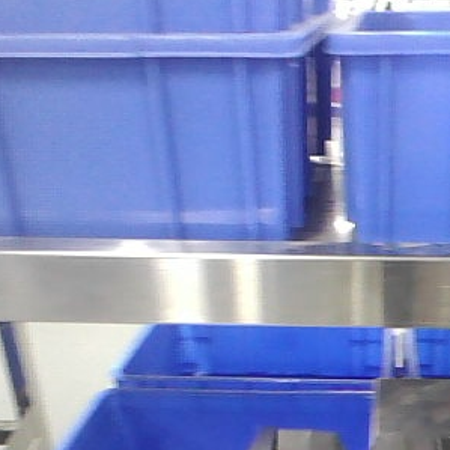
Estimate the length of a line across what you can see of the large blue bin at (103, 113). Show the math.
True size: about 15.8 cm
Edge pixels: (100, 33), (109, 237)
Size in pixels = sqrt((109 - 100)^2 + (237 - 33)^2) = 204 px
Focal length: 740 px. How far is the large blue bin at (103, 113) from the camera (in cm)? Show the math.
Depth = focal length * true size / size in pixels = 740 * 15.8 / 204 = 57.3 cm
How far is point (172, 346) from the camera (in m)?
1.422
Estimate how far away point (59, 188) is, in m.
0.604
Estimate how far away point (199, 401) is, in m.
1.139
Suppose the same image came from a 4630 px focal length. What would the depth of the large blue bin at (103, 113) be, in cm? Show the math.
Depth = focal length * true size / size in pixels = 4630 * 15.8 / 204 = 358.6 cm
